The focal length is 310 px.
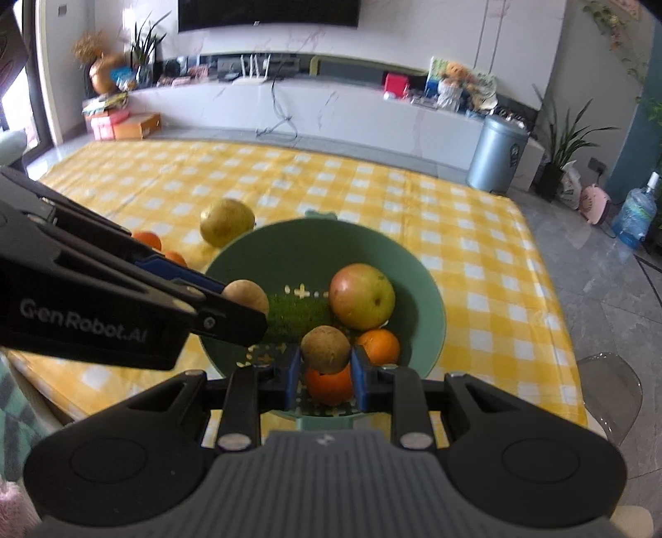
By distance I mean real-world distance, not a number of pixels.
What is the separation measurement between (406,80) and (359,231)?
1.65 meters

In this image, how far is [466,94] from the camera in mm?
1422

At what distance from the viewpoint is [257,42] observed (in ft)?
4.93

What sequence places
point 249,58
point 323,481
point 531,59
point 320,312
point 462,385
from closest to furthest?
point 323,481
point 462,385
point 320,312
point 531,59
point 249,58

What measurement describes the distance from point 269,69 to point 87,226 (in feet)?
6.49

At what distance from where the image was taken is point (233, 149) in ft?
1.92

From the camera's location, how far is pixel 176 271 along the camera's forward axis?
0.441ft

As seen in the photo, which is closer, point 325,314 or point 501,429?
point 501,429

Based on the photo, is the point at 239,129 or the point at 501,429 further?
the point at 239,129

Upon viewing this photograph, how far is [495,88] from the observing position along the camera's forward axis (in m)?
1.35

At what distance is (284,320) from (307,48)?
1907 millimetres

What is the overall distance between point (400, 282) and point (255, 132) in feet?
5.67

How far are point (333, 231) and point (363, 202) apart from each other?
0.630 feet

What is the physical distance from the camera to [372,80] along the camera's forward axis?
63.10 inches

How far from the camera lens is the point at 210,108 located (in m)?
1.64

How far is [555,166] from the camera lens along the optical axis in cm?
140.5

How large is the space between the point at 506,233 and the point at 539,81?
1672 millimetres

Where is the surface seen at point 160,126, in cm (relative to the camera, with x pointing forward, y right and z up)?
(177.3, -117.5, 107.4)

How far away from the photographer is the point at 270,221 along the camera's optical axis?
1.384ft

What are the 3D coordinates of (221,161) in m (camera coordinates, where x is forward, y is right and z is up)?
(0.546, -0.204, 0.227)

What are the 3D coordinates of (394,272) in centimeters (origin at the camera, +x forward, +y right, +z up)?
(28.9, 6.4, 0.6)

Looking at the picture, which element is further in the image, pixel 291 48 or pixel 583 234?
pixel 291 48

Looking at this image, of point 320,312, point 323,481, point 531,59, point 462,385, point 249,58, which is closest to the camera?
point 323,481
